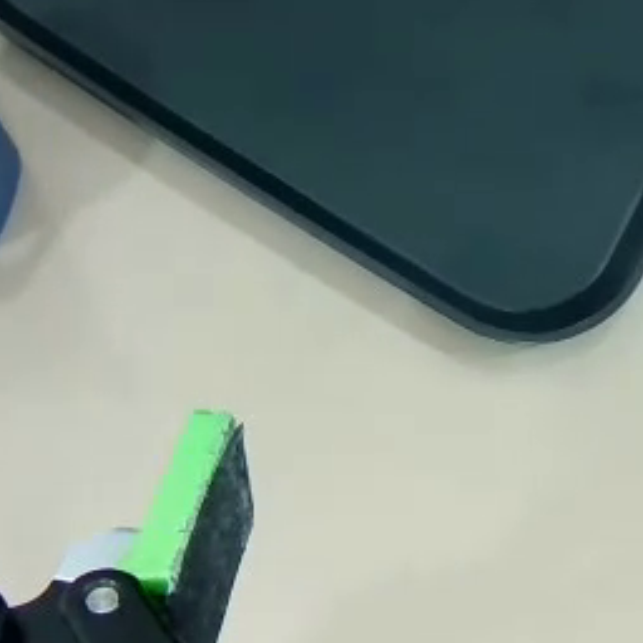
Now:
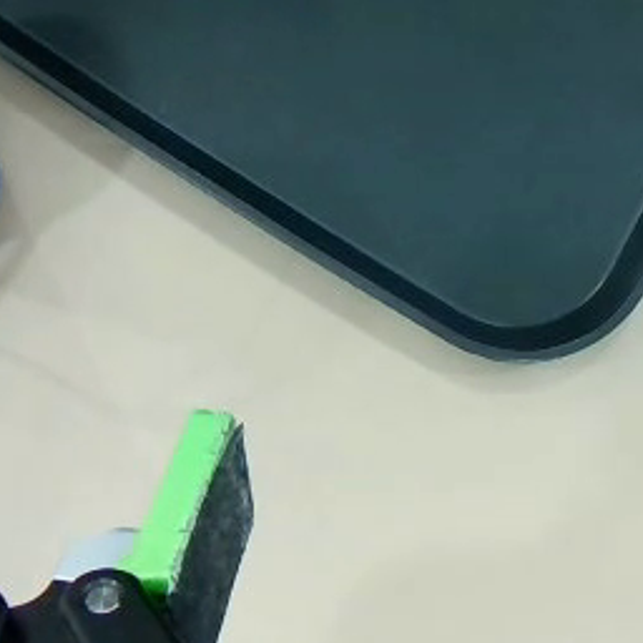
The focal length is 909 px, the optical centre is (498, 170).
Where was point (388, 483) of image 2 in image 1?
[401, 460]
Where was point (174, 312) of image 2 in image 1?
[195, 298]
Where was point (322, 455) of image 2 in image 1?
[339, 434]
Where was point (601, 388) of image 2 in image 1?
[600, 368]
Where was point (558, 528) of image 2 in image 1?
[562, 502]
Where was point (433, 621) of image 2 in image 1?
[444, 593]
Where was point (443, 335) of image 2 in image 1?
[454, 317]
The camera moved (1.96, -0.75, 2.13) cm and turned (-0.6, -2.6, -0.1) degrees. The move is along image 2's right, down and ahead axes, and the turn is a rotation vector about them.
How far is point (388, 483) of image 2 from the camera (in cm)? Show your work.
Same point in image 1: (401, 460)
Lens distortion: too large to triangulate
Depth: about 34.1 cm
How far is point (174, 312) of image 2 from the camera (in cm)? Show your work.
Same point in image 1: (195, 298)
Lens distortion: too large to triangulate
Depth: about 33.4 cm
